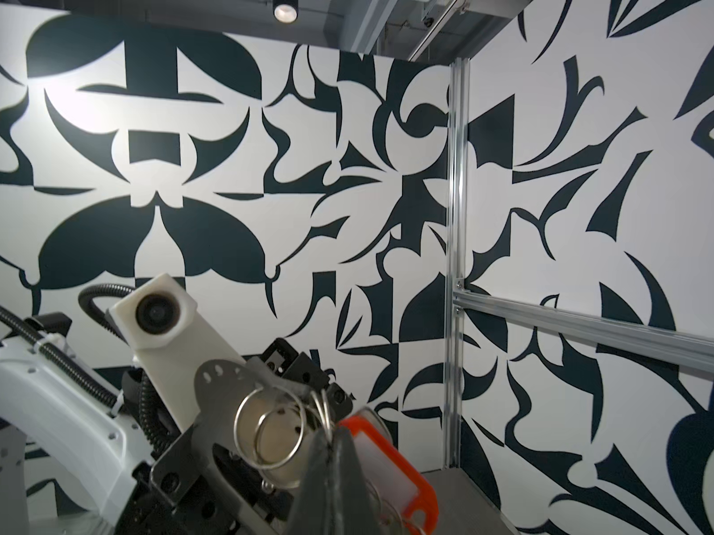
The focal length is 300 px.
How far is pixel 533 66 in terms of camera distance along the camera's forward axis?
58.0 cm

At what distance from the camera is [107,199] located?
560 mm

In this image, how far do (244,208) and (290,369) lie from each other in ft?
1.717

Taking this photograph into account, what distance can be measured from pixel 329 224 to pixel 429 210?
10.21 inches

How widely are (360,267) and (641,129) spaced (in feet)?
1.646

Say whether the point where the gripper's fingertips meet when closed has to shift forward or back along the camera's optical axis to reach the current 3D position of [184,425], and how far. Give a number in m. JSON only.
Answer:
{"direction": "forward", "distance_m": 0.070}

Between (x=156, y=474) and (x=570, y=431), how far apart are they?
62.1cm

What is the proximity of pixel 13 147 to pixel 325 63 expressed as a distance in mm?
631

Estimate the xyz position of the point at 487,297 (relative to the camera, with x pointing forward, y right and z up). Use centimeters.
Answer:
(67.3, 27.6, -6.1)

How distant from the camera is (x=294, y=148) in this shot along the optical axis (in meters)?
0.661

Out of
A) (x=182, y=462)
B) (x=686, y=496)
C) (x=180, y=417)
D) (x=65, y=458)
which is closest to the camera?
(x=182, y=462)

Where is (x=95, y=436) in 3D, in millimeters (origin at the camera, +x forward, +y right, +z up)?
(231, -219, -133)

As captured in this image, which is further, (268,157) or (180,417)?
(268,157)

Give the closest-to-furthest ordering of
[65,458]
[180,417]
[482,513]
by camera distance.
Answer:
[180,417]
[65,458]
[482,513]

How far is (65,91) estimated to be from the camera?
0.531 m

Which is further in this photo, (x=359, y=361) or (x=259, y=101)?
(x=359, y=361)

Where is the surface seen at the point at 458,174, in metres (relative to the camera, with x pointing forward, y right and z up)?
(0.763, 0.244, 0.213)

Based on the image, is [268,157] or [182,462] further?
[268,157]

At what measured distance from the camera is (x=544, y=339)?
22.55 inches

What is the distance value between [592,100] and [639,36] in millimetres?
75

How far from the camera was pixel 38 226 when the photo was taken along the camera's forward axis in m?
0.528

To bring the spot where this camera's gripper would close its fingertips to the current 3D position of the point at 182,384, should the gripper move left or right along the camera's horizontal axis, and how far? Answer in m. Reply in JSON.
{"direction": "left", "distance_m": 0.092}

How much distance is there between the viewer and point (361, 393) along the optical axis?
75.0cm

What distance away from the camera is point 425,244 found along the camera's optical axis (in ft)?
2.539

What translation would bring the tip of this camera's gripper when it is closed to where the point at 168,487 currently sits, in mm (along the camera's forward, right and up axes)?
(40, -80, -46)

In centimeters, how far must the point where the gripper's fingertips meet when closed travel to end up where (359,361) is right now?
67.1

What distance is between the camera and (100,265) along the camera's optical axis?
563 mm
